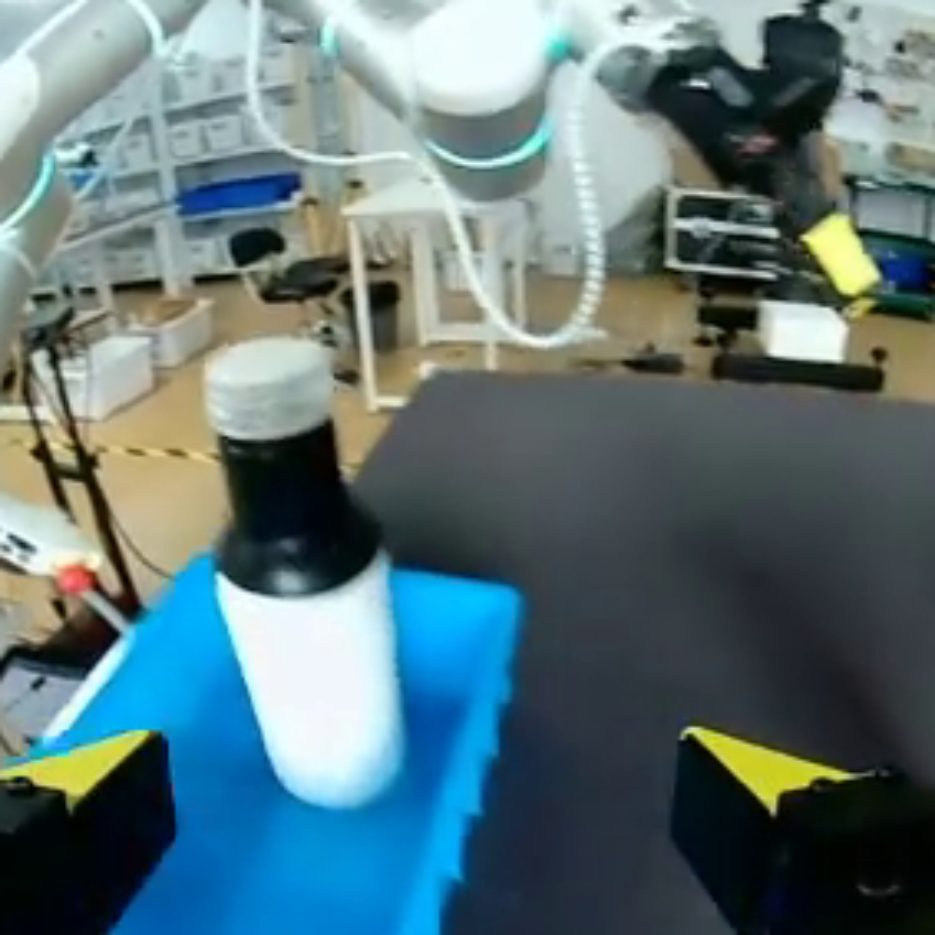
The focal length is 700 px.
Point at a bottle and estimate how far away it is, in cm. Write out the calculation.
Pixel: (299, 560)
Edge pixels: (215, 582), (386, 565)
Span in pixels = sqrt((386 - 215)**2 + (582 - 565)**2) = 172 px
Physical span ~ 5.8 cm
Depth = focal length * physical span / span in pixels = 700 * 5.8 / 172 = 23.6 cm
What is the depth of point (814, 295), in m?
2.35
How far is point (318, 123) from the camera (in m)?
3.85
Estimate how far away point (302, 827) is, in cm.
28.0
